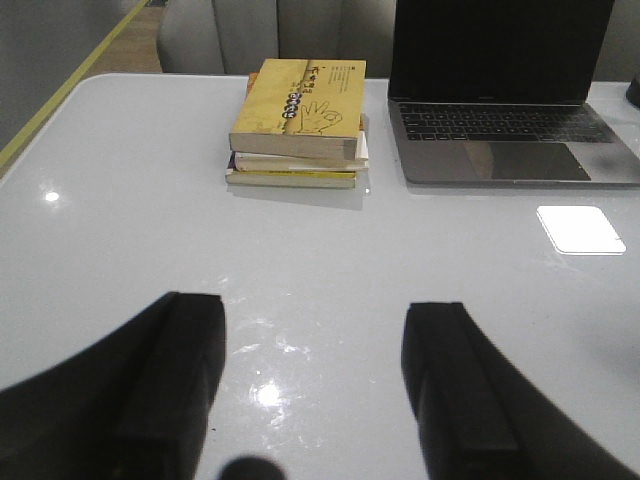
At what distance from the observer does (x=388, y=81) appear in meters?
0.801

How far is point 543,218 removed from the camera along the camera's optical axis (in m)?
0.548

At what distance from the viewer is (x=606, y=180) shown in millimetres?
592

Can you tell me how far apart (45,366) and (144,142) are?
336 mm

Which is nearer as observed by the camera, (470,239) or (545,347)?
(545,347)

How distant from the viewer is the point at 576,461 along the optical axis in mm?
66

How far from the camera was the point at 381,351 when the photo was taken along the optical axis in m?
0.408

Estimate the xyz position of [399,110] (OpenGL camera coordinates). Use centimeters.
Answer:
(11.4, 15.6, -71.4)

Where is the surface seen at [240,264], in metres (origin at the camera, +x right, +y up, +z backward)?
(-0.079, -0.046, -0.481)

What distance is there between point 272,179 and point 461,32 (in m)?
0.353

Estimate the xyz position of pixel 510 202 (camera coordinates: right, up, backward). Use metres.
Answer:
(0.219, 0.018, -0.568)

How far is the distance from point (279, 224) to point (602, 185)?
1.273ft

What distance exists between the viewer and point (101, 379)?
0.076 m

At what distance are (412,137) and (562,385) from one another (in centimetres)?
36.5

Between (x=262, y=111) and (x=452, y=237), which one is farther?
(x=262, y=111)

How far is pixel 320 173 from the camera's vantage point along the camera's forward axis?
57.6 centimetres

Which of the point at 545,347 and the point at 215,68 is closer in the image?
the point at 545,347

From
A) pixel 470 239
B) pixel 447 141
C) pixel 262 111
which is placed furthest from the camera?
pixel 447 141

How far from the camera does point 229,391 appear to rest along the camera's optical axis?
37.7 cm

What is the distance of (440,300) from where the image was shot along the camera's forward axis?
1.486ft

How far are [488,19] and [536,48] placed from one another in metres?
0.085

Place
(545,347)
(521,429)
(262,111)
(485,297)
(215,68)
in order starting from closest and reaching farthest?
(521,429) < (545,347) < (485,297) < (262,111) < (215,68)

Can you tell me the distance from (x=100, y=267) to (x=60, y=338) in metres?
0.082
